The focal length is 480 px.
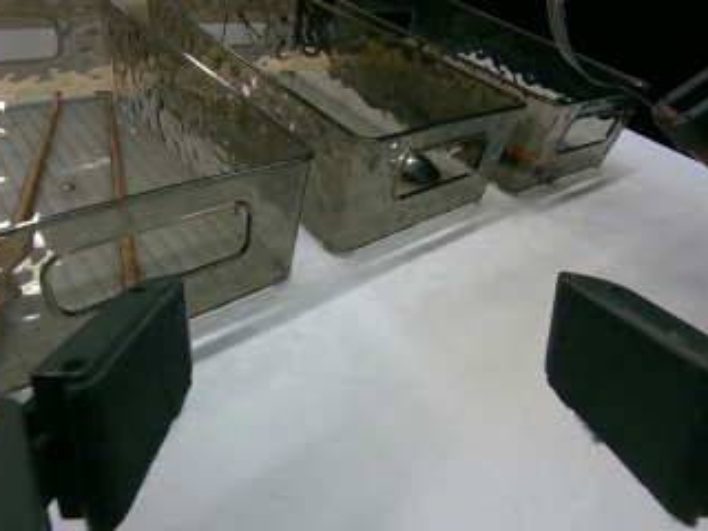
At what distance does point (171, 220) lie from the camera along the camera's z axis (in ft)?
0.595

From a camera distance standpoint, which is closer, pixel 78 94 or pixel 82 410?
pixel 82 410

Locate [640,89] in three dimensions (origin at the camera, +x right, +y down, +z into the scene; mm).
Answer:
(244, -150, 419)

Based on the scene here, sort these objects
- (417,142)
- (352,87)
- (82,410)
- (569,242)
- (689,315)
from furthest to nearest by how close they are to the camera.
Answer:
(352,87), (569,242), (689,315), (417,142), (82,410)

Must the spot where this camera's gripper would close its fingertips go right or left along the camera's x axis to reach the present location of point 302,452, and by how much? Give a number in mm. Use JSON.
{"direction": "left", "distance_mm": 25}

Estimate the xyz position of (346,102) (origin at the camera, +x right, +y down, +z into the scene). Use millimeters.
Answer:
(-8, -155, 459)

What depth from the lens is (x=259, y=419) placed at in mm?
196

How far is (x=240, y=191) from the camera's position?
0.644ft

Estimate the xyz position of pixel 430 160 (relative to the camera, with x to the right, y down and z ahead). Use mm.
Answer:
(61, -85, 390)

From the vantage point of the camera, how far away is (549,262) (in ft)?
1.070

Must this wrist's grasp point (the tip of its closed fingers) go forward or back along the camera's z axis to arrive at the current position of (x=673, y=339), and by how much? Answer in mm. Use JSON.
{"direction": "back", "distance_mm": 41}

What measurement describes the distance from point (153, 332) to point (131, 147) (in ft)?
0.965

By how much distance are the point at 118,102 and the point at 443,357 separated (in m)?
0.319

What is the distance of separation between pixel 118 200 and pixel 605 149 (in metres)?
0.427

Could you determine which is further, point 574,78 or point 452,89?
point 574,78

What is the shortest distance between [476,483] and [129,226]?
0.549 feet

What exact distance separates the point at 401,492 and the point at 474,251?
17.6 centimetres

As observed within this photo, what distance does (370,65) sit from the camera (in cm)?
43.1

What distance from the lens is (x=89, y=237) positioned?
0.531 ft

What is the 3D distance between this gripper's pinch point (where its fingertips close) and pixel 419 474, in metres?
0.111

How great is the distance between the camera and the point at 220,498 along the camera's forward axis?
0.554ft

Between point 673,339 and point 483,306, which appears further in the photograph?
point 483,306

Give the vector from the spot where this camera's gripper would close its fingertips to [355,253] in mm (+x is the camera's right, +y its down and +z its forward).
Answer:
(-4, -15, 177)

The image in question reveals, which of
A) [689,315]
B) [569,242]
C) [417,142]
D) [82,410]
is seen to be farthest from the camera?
[569,242]

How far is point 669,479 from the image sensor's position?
7.3cm

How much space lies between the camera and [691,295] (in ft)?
1.080

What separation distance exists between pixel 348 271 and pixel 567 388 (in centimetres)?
19.1
